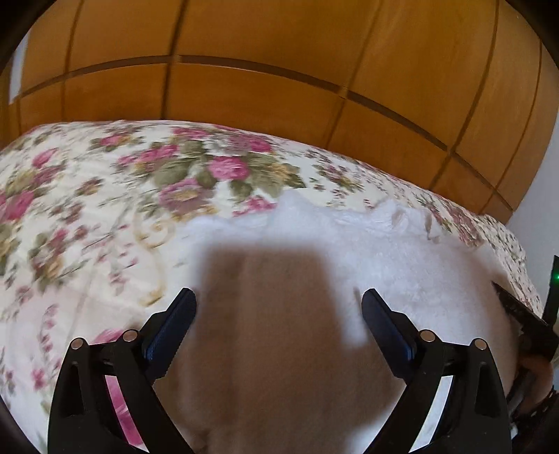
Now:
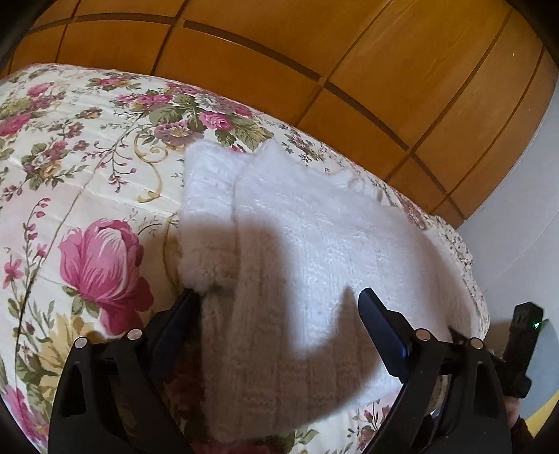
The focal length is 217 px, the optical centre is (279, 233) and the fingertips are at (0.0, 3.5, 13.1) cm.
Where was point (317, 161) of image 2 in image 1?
[353, 194]
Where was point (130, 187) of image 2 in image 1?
[131, 286]
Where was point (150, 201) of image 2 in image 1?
[152, 304]
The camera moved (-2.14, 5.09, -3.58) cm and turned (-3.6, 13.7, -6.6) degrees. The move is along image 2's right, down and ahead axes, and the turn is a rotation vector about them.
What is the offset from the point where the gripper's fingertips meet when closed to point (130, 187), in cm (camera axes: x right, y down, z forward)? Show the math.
Same point in image 1: (131, 286)
Lens distortion: too large to triangulate
Depth: about 13.0 cm
Right of the camera: about -11.1 cm
Down from the camera: about -3.4 cm
From the fingertips = (right, down, depth) - fingertips = (-11.1, -3.4, 13.0) - (0.0, 3.5, 13.1) = (-11.1, -6.9, -0.1) cm
Between the fingers? no
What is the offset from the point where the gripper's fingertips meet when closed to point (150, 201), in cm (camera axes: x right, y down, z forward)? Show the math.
Same point in image 1: (152, 304)
Lens distortion: noticeable, but triangulation still works here
Without the rotation = (152, 304) rotated by (3.6, -13.7, 6.6) degrees = (64, 281)
Disparity in x = 64 - 150 = -86 px
Pixels from centre = 64 - 279 = -215 px
Depth = (focal length * move right - pixels from centre * move ahead) / disparity = (217 * (-2.14) - (-215) * (-3.58)) / (-86) = (-464.38 - 769.7) / (-86) = -1234.08 / (-86) = 14.3 cm
Right of the camera: about -9.9 cm
Down from the camera: about -2.5 cm
From the fingertips = (right, down, depth) - fingertips = (-9.9, -2.5, 14.3) - (0.0, 3.5, 13.1) = (-9.9, -6.0, 1.2) cm
Between the fingers? no
